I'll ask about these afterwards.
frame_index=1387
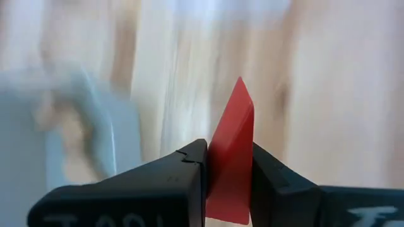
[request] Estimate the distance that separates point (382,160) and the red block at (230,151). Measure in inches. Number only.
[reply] 7.3
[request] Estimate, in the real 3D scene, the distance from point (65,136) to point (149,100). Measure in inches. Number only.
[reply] 4.5
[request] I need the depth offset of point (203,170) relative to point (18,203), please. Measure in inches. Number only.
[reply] -5.4
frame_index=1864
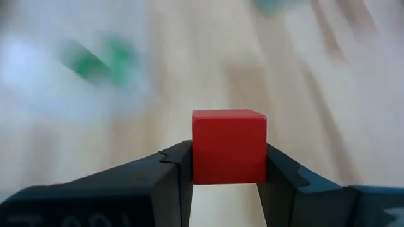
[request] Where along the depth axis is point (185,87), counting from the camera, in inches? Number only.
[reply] 10.0
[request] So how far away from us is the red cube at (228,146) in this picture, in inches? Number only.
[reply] 3.5
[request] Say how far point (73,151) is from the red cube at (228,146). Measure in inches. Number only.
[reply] 10.0
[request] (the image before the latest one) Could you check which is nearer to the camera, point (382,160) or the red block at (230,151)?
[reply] red block at (230,151)
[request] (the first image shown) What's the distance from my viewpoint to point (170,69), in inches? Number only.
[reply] 8.9
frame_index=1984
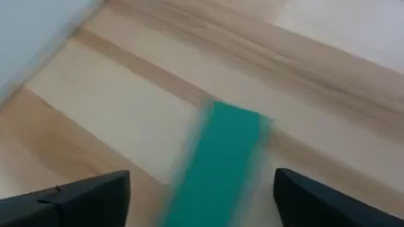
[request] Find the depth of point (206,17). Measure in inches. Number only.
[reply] 5.7
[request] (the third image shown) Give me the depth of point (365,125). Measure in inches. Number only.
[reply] 4.5
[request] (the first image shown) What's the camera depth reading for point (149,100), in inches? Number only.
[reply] 9.0
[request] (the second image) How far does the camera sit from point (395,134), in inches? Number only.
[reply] 7.3
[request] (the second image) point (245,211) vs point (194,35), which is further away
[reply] point (194,35)
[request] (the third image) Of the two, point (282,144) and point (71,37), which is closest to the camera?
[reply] point (282,144)
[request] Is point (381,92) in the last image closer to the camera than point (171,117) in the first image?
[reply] yes
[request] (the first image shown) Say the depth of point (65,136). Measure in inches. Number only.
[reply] 9.6
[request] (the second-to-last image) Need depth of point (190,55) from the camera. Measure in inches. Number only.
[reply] 10.5
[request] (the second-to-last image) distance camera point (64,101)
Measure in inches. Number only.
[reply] 11.6
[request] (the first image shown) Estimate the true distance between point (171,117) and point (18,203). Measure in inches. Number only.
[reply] 7.5
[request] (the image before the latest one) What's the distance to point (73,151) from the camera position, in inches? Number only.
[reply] 10.4
